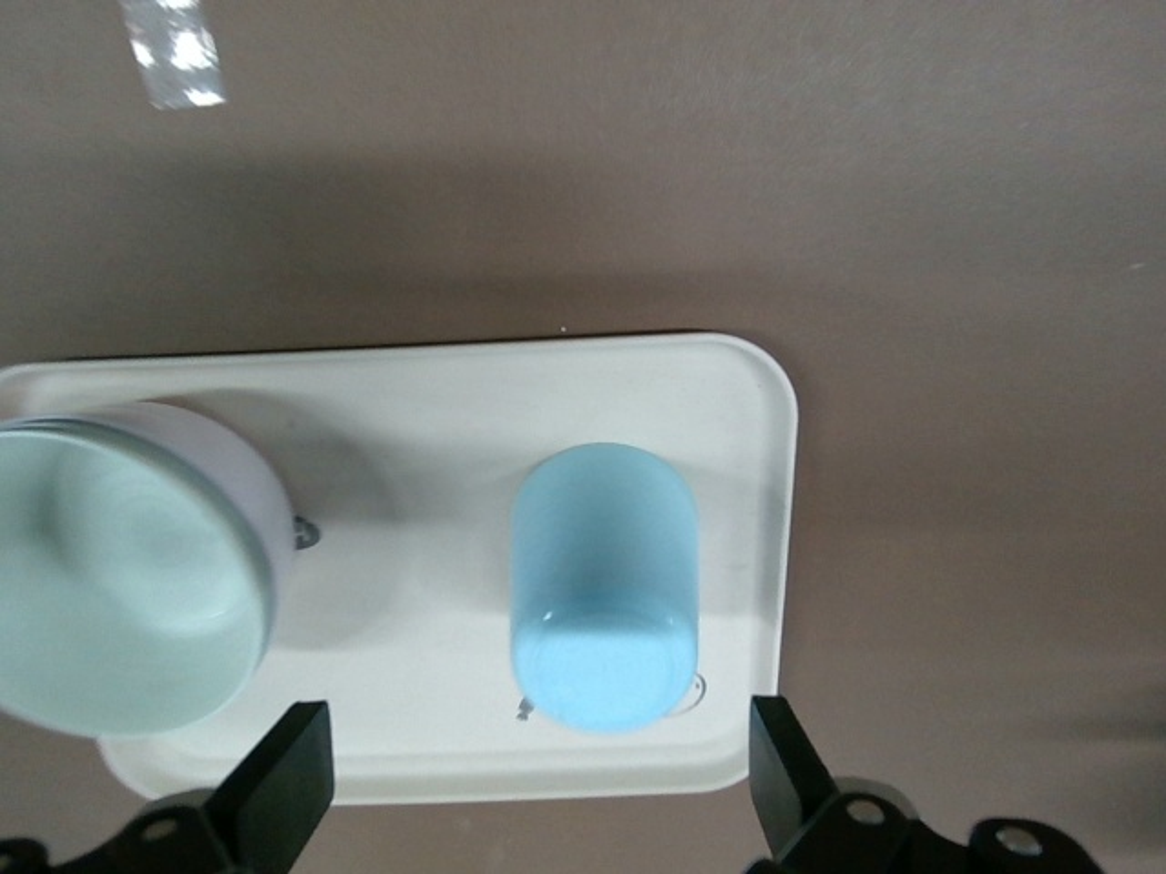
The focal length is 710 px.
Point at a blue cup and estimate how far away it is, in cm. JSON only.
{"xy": [605, 605], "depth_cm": 20.2}
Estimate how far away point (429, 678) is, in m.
0.322
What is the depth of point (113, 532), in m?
0.272
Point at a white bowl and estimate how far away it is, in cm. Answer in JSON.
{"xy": [148, 538], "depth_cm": 27.4}
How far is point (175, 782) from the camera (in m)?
0.345
